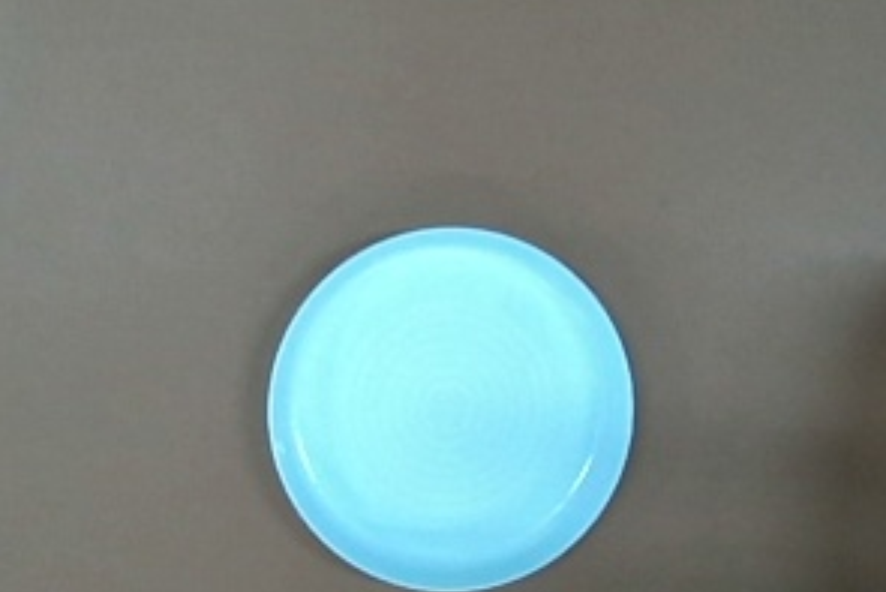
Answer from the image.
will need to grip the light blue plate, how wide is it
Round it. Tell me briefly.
About 19 cm across.

